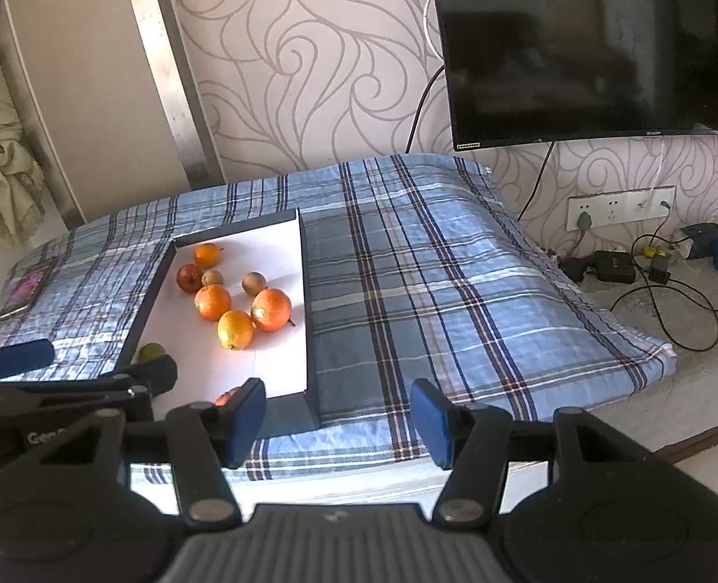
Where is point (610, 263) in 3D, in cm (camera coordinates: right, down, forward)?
(64.3, -6.8, 95.1)

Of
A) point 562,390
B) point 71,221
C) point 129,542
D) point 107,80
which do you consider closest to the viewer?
point 129,542

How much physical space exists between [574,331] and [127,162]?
83.1cm

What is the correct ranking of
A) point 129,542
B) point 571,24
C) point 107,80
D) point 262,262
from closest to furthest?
point 129,542
point 262,262
point 571,24
point 107,80

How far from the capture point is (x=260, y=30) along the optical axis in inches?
26.24

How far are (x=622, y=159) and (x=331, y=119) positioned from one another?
0.689 m

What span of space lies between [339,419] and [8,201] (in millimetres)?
831

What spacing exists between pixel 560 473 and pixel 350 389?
270 millimetres

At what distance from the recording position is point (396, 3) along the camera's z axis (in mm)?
650

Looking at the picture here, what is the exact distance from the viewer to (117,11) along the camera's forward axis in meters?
0.563

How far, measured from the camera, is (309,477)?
28.5 cm

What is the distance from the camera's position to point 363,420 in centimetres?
30.0

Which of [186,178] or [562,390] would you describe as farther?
[186,178]

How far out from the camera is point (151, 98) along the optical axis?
67.8 centimetres

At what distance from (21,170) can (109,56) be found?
1.008 ft

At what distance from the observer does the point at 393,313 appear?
0.392 m

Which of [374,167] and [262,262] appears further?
[374,167]

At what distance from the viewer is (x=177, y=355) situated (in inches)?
15.37

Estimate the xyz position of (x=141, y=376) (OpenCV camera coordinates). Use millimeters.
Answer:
(-104, 42, 184)

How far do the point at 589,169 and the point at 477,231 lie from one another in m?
0.585

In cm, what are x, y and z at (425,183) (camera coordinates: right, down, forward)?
(9.9, -15.8, 60.6)

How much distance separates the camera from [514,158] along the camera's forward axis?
2.752 feet
